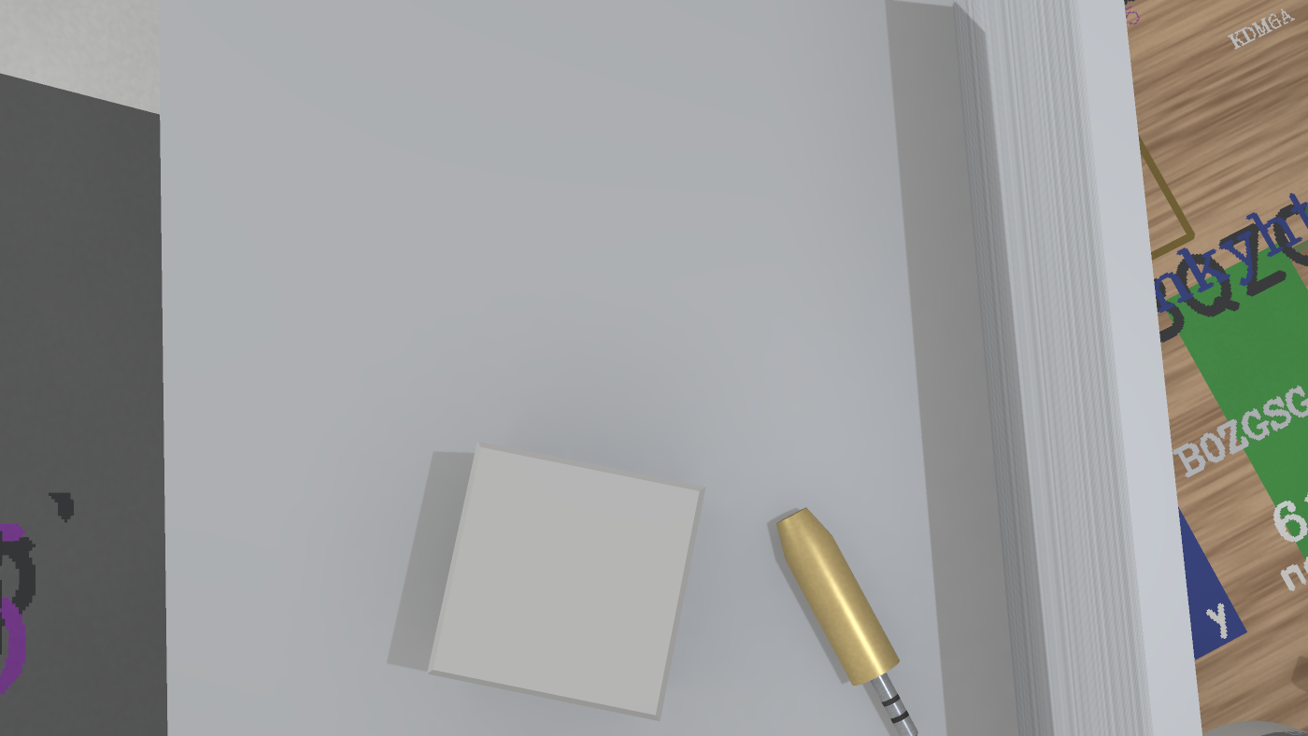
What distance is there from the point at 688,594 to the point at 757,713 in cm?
2.7

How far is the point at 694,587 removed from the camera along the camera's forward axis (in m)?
0.26

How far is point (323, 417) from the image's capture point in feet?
0.88

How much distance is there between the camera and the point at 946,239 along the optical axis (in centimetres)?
27.2

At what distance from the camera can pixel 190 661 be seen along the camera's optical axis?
26.1cm

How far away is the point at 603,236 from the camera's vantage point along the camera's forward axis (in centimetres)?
27.2

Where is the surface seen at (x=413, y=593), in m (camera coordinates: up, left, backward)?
(-0.044, 0.047, -0.263)

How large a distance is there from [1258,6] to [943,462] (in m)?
0.12

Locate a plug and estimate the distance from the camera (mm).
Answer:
[842, 610], 253 mm

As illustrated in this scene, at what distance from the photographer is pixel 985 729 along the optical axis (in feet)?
0.85

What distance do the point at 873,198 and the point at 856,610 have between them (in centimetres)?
8.3

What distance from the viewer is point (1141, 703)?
0.19 meters

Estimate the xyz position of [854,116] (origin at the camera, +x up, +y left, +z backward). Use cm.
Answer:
(5.2, -4.1, -27.5)

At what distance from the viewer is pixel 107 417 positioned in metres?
0.15

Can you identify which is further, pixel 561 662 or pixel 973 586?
pixel 973 586

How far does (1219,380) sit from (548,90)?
15.0 cm

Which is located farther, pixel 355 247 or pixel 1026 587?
pixel 355 247
